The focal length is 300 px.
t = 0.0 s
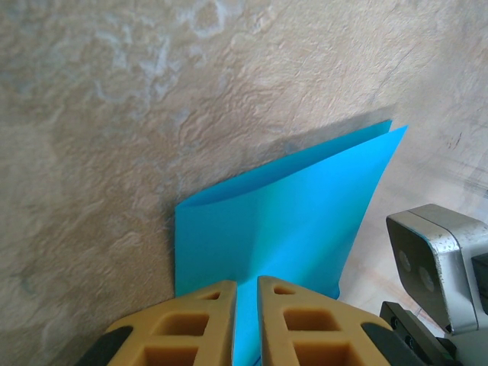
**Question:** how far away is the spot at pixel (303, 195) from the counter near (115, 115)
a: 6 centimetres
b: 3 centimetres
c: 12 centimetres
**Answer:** a: 6 centimetres

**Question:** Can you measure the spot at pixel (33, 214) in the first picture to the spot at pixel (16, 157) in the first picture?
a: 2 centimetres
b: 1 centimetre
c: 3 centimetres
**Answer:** b: 1 centimetre

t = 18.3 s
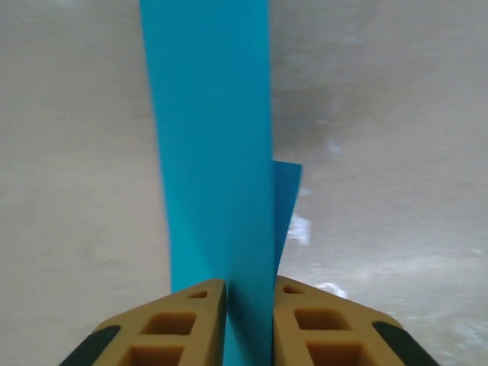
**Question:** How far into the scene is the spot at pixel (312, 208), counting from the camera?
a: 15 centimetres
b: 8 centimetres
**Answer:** a: 15 centimetres

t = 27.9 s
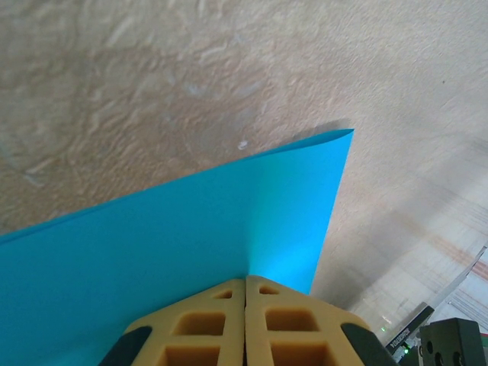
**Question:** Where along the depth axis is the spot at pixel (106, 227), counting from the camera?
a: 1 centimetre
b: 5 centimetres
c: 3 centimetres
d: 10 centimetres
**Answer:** b: 5 centimetres

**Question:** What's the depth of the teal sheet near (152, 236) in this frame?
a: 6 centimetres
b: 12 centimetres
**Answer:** a: 6 centimetres

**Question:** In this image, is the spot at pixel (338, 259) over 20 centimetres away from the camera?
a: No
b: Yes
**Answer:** a: No

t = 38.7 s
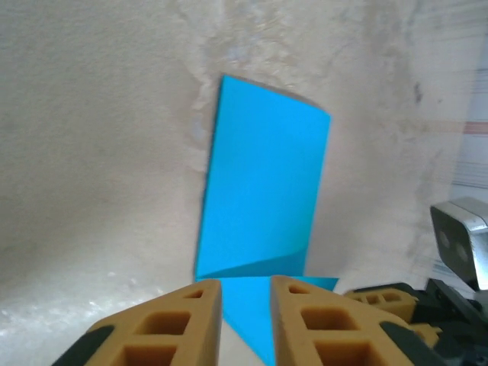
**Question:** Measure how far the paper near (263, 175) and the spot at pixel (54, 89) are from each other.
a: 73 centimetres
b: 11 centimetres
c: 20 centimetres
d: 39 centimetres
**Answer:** b: 11 centimetres

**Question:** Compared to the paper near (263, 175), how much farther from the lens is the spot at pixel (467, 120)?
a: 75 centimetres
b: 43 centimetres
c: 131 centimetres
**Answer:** b: 43 centimetres

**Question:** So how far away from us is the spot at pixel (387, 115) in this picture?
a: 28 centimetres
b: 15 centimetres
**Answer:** a: 28 centimetres

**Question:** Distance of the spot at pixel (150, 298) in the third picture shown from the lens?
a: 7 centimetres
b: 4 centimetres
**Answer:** a: 7 centimetres

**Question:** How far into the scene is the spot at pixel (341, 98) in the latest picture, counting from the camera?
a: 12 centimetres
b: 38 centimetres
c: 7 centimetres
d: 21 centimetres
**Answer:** d: 21 centimetres

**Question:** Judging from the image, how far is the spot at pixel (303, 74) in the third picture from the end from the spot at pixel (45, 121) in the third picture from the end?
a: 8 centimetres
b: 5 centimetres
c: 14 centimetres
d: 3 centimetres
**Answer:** c: 14 centimetres

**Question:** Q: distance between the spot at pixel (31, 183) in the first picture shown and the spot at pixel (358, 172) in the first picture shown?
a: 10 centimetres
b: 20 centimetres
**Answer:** a: 10 centimetres

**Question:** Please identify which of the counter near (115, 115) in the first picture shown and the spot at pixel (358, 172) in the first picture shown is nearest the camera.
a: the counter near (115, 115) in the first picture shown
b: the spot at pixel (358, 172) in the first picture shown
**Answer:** a: the counter near (115, 115) in the first picture shown

